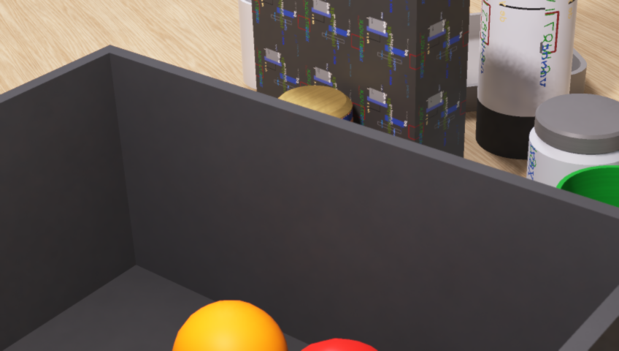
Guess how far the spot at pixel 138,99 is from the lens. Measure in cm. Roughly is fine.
76 centimetres.
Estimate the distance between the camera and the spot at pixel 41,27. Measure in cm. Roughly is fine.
125 centimetres.
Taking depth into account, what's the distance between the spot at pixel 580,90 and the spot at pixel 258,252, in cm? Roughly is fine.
44 centimetres.
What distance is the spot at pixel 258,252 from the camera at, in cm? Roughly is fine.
75 centimetres.
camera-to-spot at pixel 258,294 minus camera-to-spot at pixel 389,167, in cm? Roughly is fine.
12 centimetres.
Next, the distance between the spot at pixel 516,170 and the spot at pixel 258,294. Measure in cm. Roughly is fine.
29 centimetres.
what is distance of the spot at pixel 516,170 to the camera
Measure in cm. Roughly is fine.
95 centimetres.
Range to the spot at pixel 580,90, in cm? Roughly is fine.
106 centimetres.
